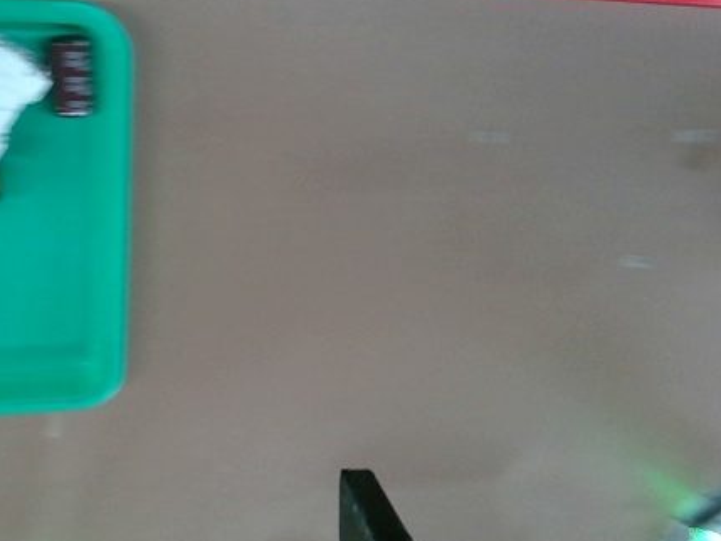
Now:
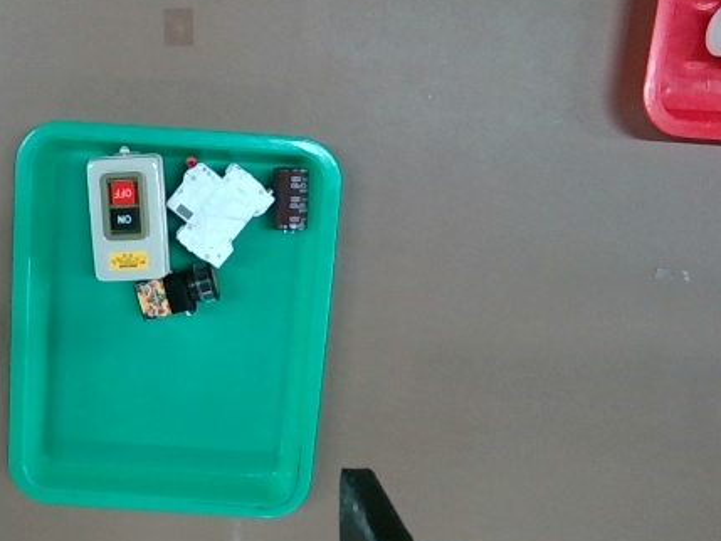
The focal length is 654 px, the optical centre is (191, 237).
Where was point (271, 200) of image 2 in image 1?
[47, 82]
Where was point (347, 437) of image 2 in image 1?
[162, 320]
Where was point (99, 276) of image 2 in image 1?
out of view
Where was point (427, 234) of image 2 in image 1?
[238, 107]
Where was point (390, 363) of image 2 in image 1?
[202, 247]
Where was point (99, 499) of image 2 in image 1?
out of view
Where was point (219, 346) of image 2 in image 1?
[8, 246]
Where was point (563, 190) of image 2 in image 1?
[388, 51]
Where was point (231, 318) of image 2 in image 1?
[17, 214]
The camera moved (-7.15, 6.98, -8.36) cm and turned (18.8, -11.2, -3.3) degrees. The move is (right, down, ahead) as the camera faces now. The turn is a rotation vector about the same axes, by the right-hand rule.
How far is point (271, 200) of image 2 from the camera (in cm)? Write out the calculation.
Match in image 1: (47, 82)
Lens distortion: small
Corrected for the turn = (47, 82) rotated by (-18.8, 11.2, 3.3) degrees = (183, 297)
Disparity in y = 297 − 200 = 97 px
Pixels from centre = 297 − 237 = 60 px
Depth = (focal length × move down − pixels from centre × move ahead) / disparity = (654 × 6.98 − 60 × (-8.36)) / 97 = (4564.92 − (-501.6)) / 97 = 5066.52 / 97 = 52.2 cm
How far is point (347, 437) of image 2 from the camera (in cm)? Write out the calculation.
Match in image 1: (162, 320)
Lens distortion: small
Corrected for the turn = (162, 320) rotated by (-18.8, 11.2, 3.3) degrees = (283, 561)
Disparity in y = 561 − 437 = 124 px
Pixels from centre = 561 − 237 = 324 px
Depth = (focal length × move down − pixels from centre × move ahead) / disparity = (654 × 6.98 − 324 × (-8.36)) / 124 = (4564.92 − (-2708.64)) / 124 = 7273.56 / 124 = 58.7 cm
